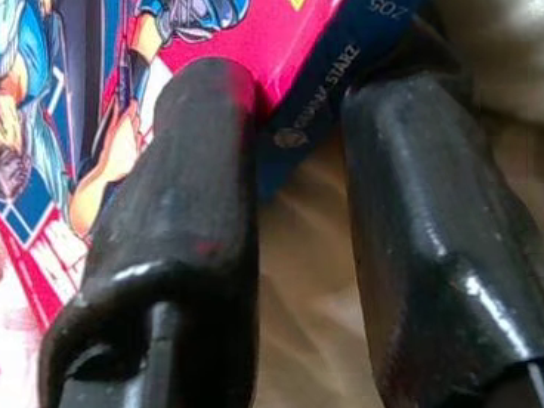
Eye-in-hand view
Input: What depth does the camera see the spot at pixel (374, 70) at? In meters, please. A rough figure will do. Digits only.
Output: 0.08
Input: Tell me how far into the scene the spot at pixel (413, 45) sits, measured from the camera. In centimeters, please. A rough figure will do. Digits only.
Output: 8
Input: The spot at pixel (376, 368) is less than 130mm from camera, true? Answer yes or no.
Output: Yes.
